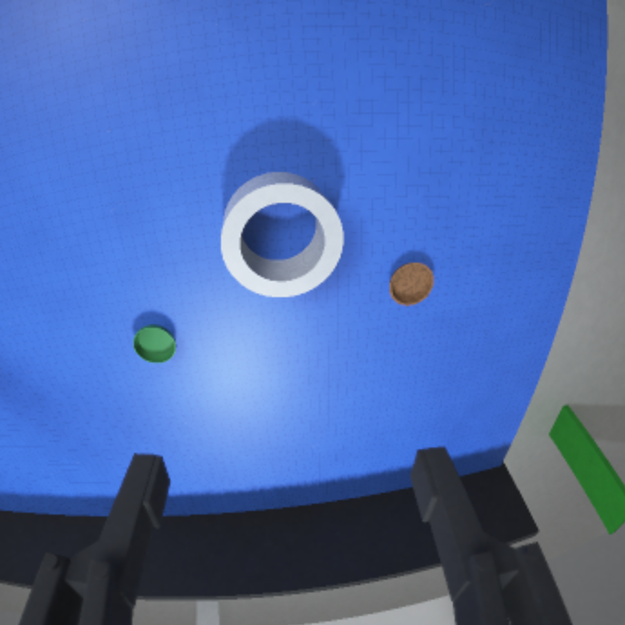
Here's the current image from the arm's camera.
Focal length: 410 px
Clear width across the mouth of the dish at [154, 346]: 4.8 cm
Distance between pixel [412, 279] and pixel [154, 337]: 29.9 cm
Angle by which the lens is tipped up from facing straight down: 33 deg
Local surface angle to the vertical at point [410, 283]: 89 deg
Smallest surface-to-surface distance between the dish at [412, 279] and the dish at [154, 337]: 24.4 cm
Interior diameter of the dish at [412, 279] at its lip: 4.8 cm
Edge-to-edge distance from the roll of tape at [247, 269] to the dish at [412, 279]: 8.0 cm
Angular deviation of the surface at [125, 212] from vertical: 90 deg
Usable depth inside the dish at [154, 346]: 1.1 cm
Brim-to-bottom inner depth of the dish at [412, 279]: 0.8 cm
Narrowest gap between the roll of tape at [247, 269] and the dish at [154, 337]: 11.2 cm
